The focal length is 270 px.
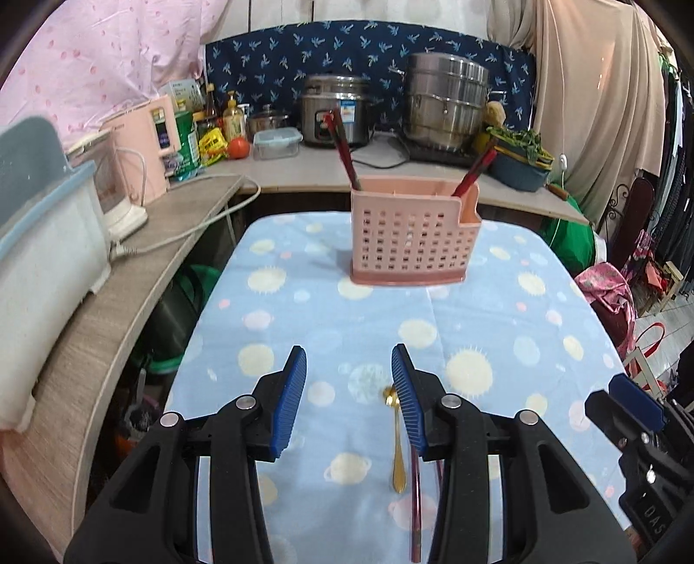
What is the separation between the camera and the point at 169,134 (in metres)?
0.451

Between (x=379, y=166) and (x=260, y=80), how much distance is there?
72.5cm

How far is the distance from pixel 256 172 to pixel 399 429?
686 mm

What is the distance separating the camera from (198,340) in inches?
12.28

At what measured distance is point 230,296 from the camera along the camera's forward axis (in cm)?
37.3

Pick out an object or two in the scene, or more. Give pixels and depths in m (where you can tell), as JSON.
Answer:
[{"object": "pink slotted utensil holder", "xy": [412, 234], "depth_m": 0.338}, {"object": "rice cooker", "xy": [334, 113]}, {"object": "wooden counter", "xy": [87, 347]}, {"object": "blue spotted tablecloth", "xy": [499, 330], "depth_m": 0.324}, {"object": "white appliance", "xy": [44, 243]}, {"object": "pink kettle", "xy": [139, 152]}]

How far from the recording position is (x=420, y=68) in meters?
0.582

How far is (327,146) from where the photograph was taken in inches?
31.92

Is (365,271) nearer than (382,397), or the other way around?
(382,397)

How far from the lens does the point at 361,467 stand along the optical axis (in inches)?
8.21

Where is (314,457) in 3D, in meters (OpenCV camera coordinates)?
(-0.033, 0.171, 0.215)

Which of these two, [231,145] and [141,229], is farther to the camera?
[231,145]

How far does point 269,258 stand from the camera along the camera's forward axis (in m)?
0.441

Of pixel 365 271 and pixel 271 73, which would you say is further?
pixel 271 73

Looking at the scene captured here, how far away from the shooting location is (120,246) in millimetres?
306

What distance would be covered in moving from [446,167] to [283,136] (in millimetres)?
514

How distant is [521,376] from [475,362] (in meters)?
0.069

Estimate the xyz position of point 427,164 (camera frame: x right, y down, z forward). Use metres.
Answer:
(0.246, -0.358, 0.740)
